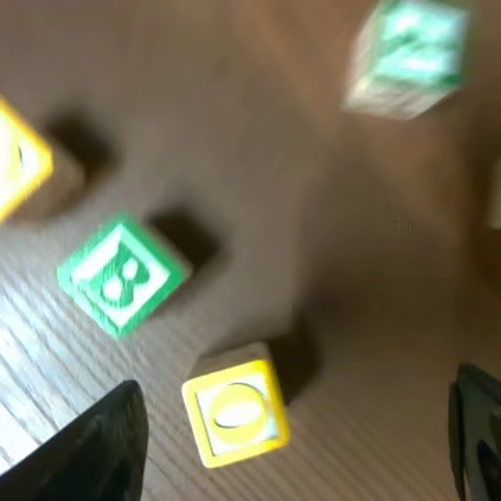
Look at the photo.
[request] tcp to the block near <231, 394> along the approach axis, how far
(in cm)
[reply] 4.1
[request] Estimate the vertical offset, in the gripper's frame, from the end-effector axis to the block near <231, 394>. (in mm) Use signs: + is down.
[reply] 33
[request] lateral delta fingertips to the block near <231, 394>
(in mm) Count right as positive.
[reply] -18
